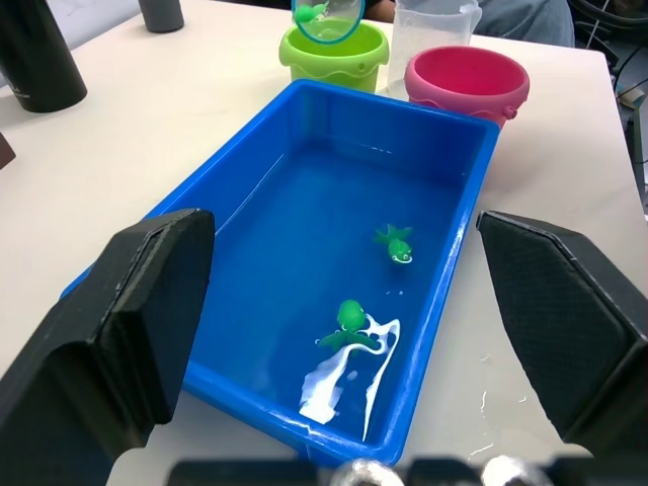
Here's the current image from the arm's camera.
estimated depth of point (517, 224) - 8.3 cm.
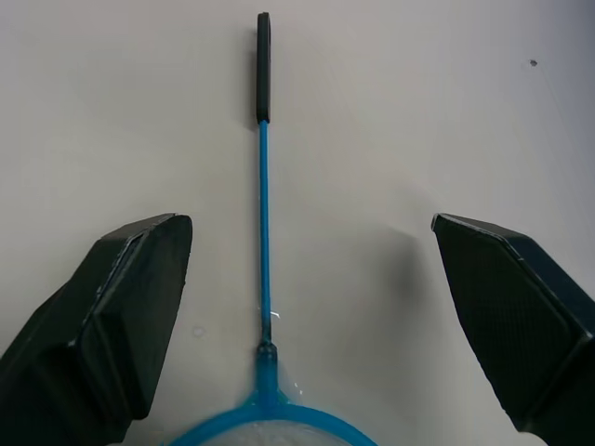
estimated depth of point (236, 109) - 11.2 cm.
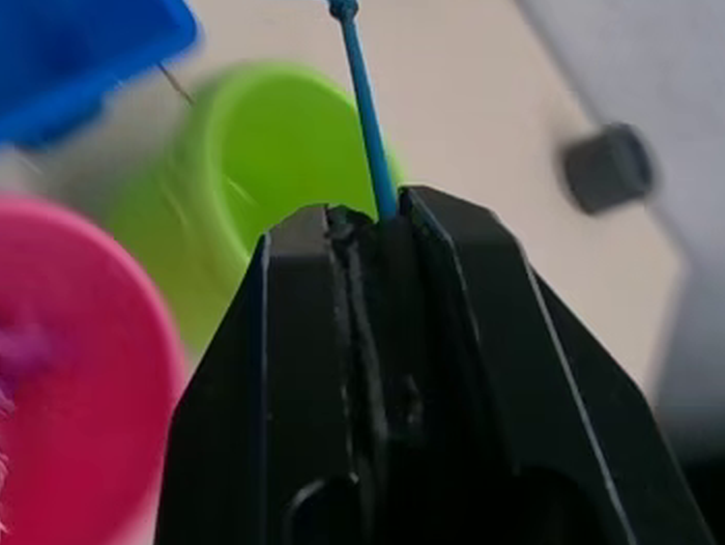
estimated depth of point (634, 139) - 69.2 cm.
